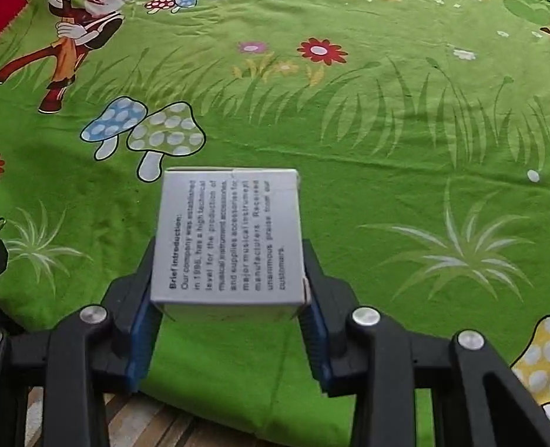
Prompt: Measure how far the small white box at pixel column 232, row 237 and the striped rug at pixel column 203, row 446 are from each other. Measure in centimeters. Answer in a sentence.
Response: The distance from the small white box at pixel column 232, row 237 to the striped rug at pixel column 203, row 446 is 11.3cm.

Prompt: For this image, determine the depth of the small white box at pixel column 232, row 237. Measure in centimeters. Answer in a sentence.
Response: In camera coordinates, the small white box at pixel column 232, row 237 has a depth of 9.5cm.

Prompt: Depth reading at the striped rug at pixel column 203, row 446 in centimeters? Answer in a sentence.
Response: In this image, the depth of the striped rug at pixel column 203, row 446 is roughly 14.2cm.

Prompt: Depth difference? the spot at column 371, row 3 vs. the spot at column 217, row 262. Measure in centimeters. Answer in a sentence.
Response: The additional distance from the camera to the spot at column 371, row 3, beyond the spot at column 217, row 262, is 20.5cm.

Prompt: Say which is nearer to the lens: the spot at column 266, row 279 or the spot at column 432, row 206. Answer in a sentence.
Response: Comparing the spot at column 266, row 279 with the spot at column 432, row 206, the nearer to the camera is the spot at column 266, row 279.

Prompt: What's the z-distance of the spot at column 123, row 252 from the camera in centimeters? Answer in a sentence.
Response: Relative to the camera, the spot at column 123, row 252 sits at a depth of 19.7cm.

